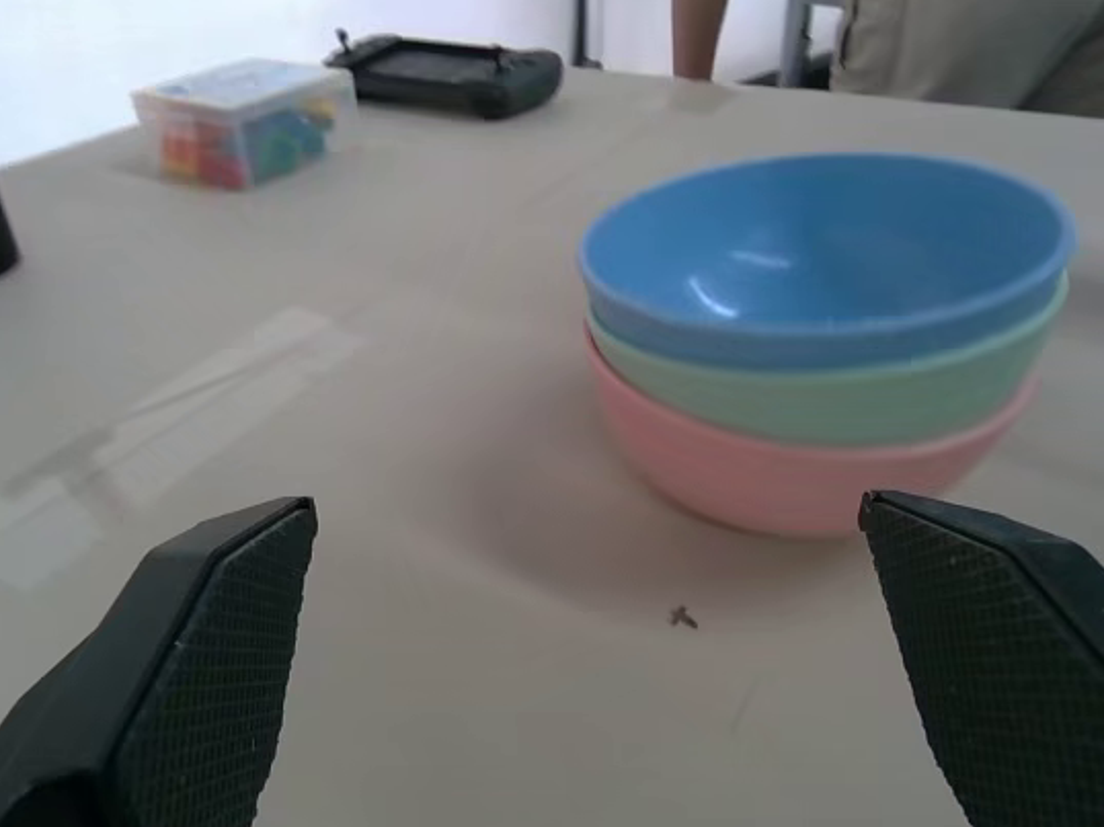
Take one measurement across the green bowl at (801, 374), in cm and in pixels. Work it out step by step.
Real span ≈ 10.4 cm
Opposite edges: (636, 387), (1037, 356)
Span in pixels = sqrt((1037 - 636)^2 + (387 - 356)^2) = 402 px
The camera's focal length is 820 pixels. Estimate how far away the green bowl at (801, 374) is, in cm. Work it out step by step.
Depth = focal length * real span / span in pixels = 820 * 10.4 / 402 = 21.2 cm
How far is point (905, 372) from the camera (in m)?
0.193
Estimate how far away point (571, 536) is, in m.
0.256
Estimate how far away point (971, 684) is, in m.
0.080
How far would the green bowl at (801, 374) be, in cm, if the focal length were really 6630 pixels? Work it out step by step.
Depth = focal length * real span / span in pixels = 6630 * 10.4 / 402 = 171.5 cm
